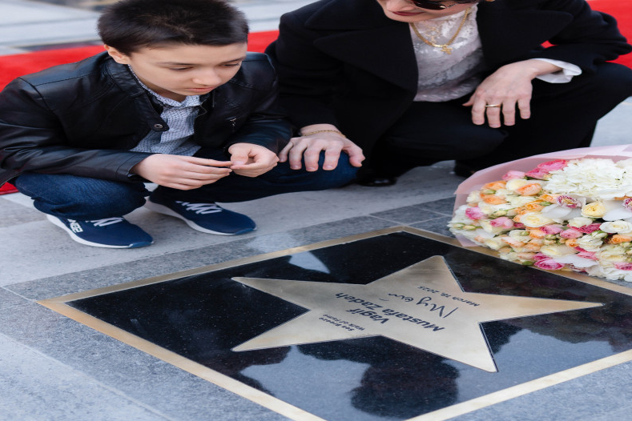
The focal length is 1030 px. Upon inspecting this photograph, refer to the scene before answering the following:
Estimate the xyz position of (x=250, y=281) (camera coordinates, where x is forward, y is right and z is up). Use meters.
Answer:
(2.47, -0.16, -0.17)

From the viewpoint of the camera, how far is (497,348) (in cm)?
210

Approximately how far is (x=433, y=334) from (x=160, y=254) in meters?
0.84

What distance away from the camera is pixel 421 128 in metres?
3.03

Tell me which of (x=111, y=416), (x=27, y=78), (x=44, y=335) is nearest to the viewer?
(x=111, y=416)

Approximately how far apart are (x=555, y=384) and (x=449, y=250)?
790mm

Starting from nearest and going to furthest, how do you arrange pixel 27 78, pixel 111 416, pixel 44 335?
pixel 111 416 → pixel 44 335 → pixel 27 78

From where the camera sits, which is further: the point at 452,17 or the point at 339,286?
the point at 452,17

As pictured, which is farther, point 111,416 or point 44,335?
point 44,335

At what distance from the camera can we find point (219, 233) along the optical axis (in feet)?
9.29

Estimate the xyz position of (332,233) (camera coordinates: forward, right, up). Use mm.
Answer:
(2840, 44, -63)

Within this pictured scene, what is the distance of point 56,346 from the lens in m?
2.11

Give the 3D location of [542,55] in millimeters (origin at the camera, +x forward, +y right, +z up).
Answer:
(3097, 686, 469)

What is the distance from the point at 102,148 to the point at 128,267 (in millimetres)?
354

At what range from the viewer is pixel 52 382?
76.8 inches

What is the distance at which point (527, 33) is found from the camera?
9.77 ft

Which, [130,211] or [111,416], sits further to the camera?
[130,211]

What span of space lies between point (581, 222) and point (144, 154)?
1101 mm

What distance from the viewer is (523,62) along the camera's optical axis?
300 centimetres

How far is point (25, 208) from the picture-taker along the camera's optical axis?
306 cm

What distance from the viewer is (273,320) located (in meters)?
2.23

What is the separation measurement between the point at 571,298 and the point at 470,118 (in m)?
0.86

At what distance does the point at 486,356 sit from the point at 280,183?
1.00 meters
